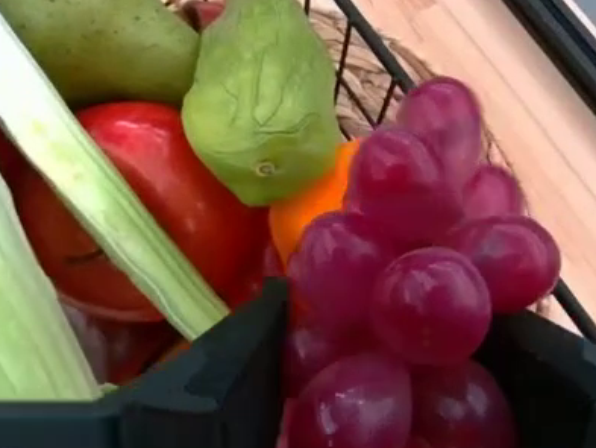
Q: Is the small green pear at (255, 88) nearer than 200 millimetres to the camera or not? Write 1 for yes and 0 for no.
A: 1
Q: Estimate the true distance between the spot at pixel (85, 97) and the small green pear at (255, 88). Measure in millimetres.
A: around 83 millimetres
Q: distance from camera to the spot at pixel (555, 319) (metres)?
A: around 0.270 metres
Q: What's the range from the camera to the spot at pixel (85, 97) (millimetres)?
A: around 180 millimetres
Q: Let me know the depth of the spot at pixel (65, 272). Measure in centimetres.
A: around 16.4 centimetres
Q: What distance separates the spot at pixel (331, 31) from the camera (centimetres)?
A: around 33.0 centimetres
